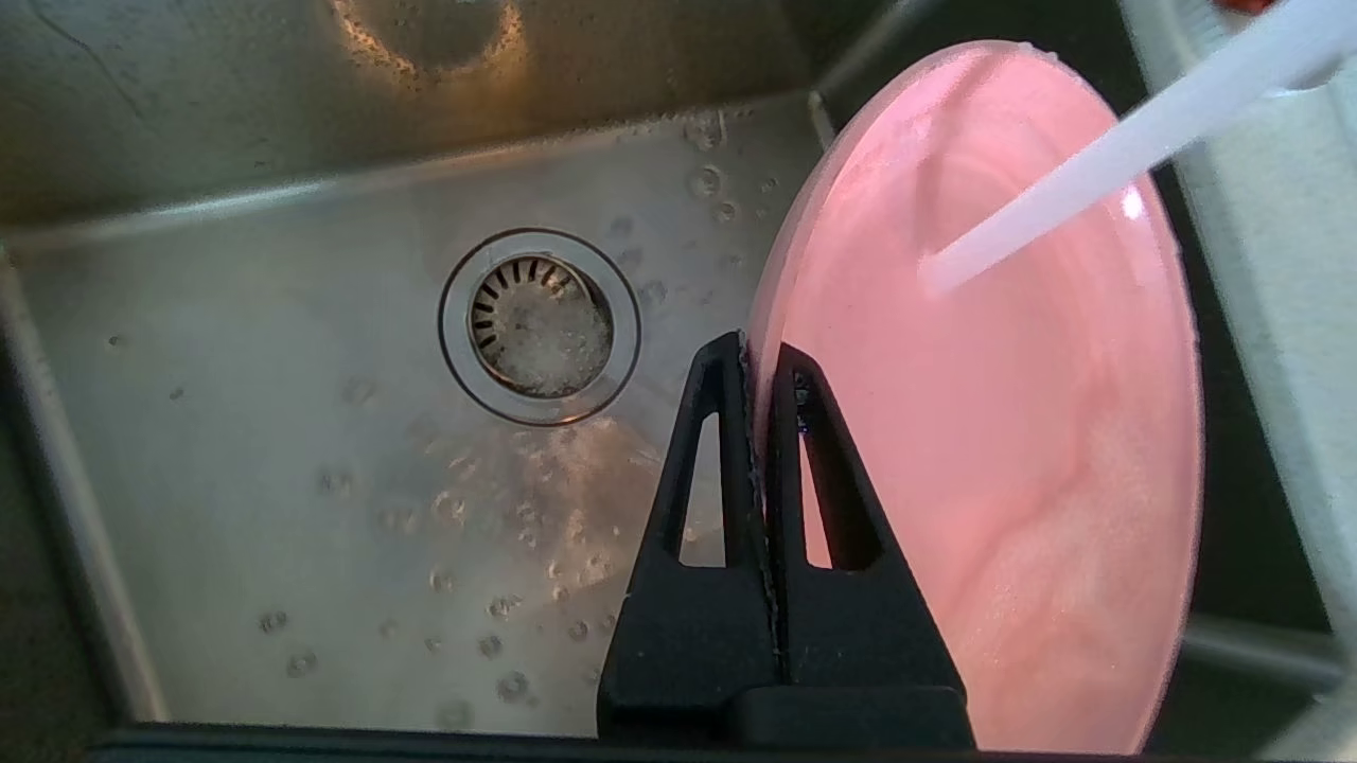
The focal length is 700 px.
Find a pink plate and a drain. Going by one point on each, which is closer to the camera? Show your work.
Pink plate: pixel (1015, 383), depth ≈ 20.8 cm
Drain: pixel (539, 319), depth ≈ 41.4 cm
Depths: 20.8 < 41.4
Closer to the camera: pink plate
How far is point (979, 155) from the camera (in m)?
0.188
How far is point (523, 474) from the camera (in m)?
0.396
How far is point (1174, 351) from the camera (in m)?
0.221
